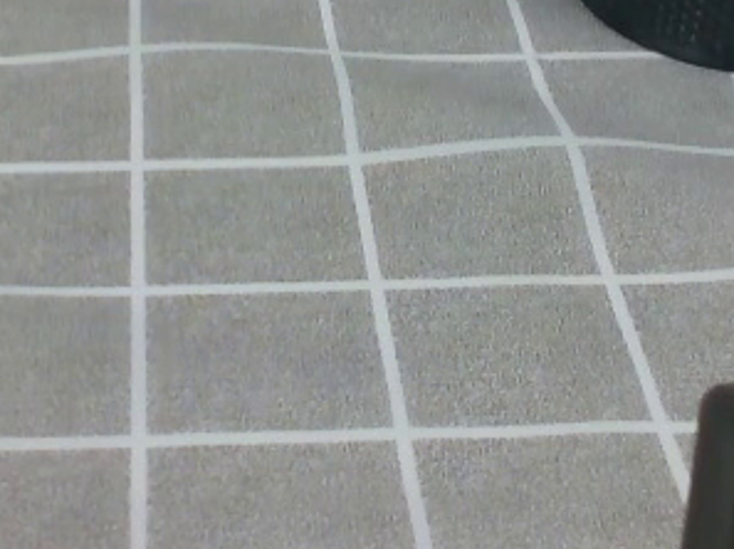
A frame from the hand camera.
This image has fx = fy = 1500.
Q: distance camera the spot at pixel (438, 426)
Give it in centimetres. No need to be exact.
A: 28 centimetres
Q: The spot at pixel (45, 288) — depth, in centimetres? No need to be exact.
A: 30 centimetres
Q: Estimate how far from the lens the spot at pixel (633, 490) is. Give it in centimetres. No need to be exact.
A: 27 centimetres
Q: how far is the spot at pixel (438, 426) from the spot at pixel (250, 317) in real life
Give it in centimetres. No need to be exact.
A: 5 centimetres
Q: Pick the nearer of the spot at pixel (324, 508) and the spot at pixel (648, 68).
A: The spot at pixel (324, 508)
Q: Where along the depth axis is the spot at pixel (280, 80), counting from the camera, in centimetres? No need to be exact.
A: 35 centimetres
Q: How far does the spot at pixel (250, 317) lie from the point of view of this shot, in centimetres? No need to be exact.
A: 30 centimetres
